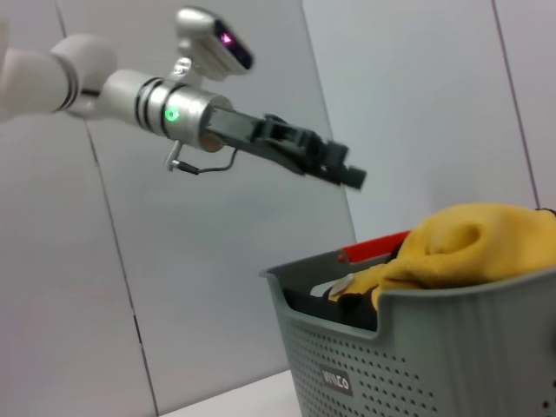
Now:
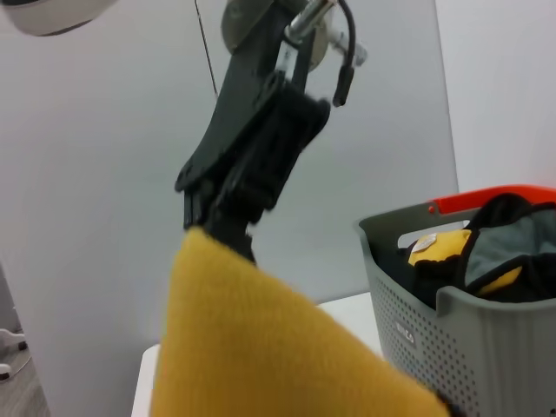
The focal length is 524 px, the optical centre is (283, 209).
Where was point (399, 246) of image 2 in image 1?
[313, 295]
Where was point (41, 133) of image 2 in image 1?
out of view
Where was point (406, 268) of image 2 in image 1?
[329, 304]
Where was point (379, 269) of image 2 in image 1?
[298, 313]
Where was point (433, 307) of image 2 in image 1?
[373, 327]
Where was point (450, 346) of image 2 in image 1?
[398, 370]
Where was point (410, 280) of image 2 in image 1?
[337, 312]
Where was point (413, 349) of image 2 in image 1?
[348, 398]
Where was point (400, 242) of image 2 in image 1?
[313, 293]
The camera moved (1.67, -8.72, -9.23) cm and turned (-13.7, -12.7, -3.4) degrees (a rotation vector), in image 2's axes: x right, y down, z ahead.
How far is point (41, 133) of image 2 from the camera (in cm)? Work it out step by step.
In image 1: out of view, so can't triangulate
Depth ≈ 81.3 cm
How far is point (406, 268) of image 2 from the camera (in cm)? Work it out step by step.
In image 1: (329, 304)
Lens distortion: small
Corrected for the turn = (329, 304) rotated by (13.7, 12.7, 3.4) degrees = (447, 185)
Disparity in y = 185 - 268 = -83 px
Pixels from centre = 185 - 209 = -24 px
Depth = (focal length × move down - pixels from centre × move ahead) / disparity = (524 × (-8.72) - (-24) × (-9.23)) / (-83) = (-4569.28 - 221.52) / (-83) = -4790.8 / (-83) = 57.7 cm
